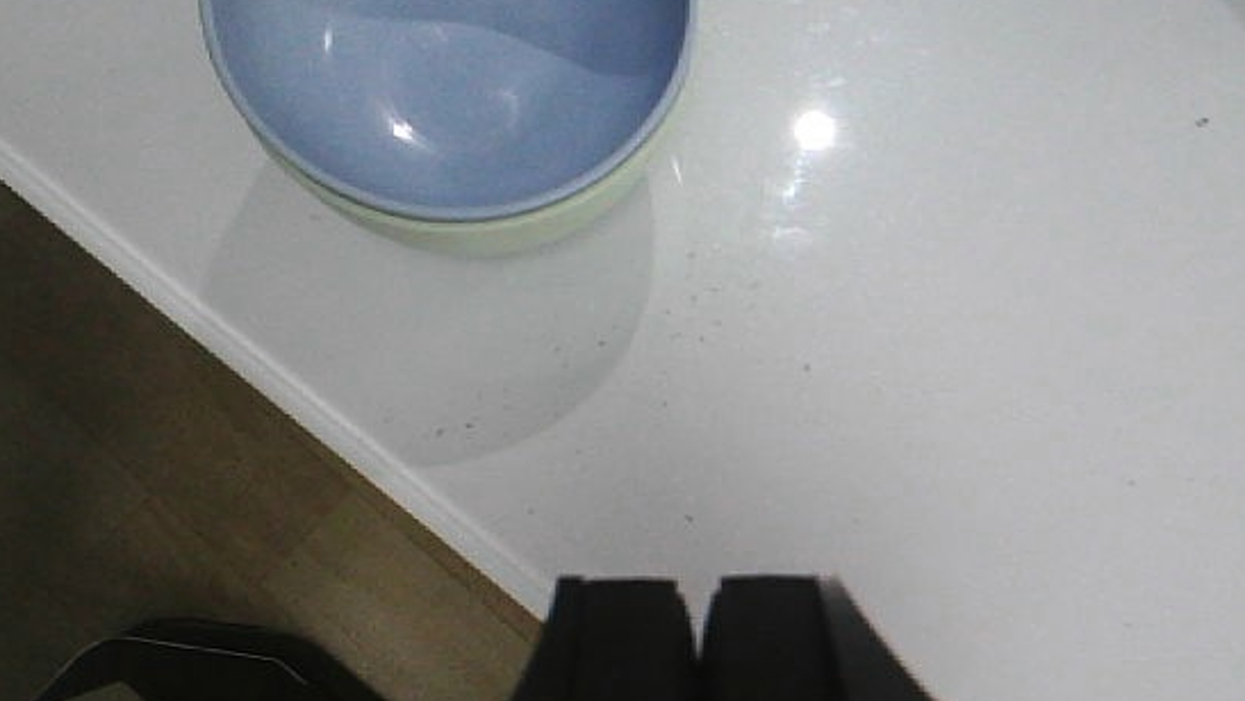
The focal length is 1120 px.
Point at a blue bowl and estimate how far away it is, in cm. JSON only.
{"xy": [444, 21], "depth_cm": 36.6}
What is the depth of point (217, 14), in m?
0.306
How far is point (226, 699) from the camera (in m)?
0.930
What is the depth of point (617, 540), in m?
0.334
